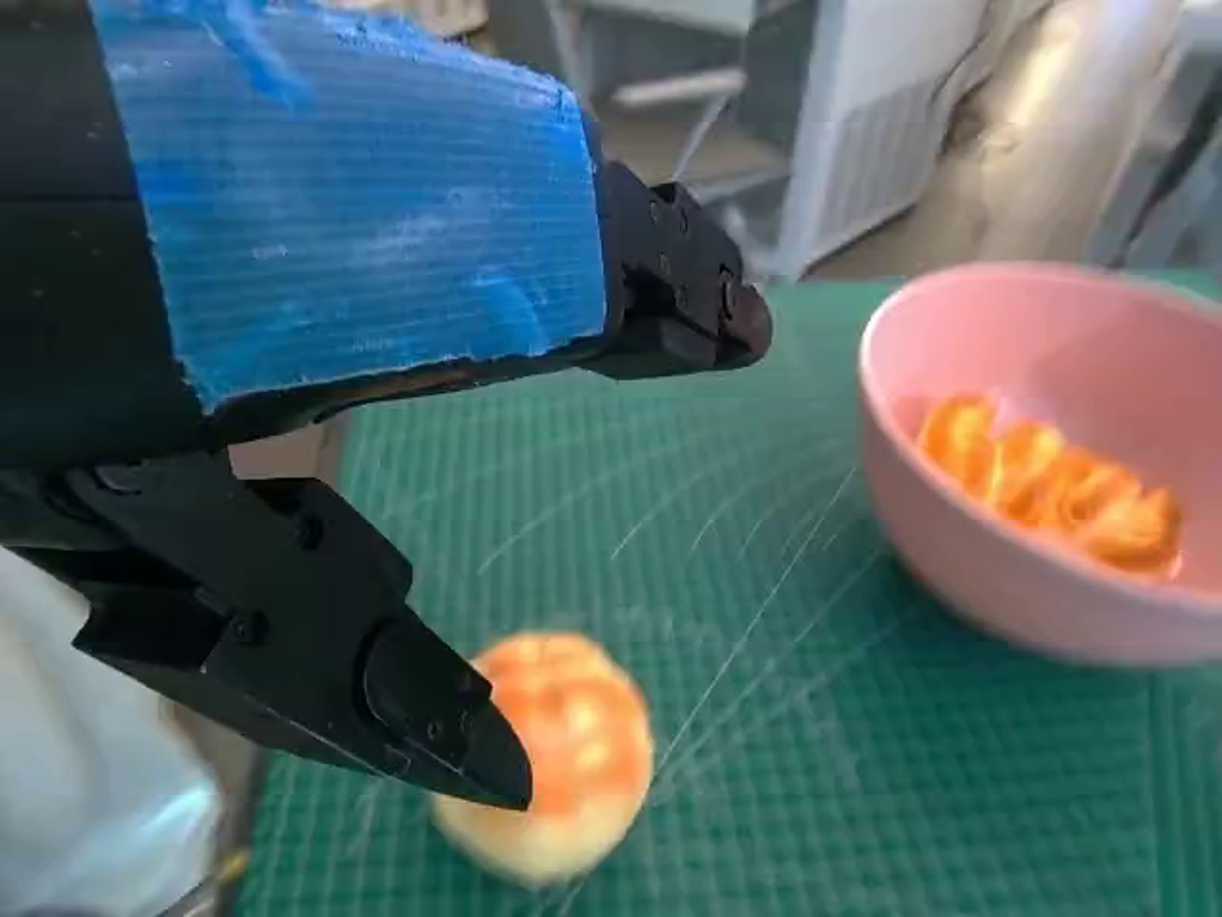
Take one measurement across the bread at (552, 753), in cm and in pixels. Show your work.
Physical size: about 8.0 cm
Edge pixels: (516, 882), (586, 638)
Size in the image = sqrt((586 - 516)^2 + (882 - 638)^2) = 254 px
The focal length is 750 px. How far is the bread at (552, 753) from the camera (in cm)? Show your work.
Distance from the camera = focal length * physical size / size in the image = 750 * 8.0 / 254 = 23.6 cm
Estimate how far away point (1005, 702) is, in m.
0.291
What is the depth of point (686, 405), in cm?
41.6
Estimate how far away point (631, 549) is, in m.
0.344
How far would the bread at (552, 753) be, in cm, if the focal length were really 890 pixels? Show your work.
Distance from the camera = focal length * physical size / size in the image = 890 * 8.0 / 254 = 28.0 cm
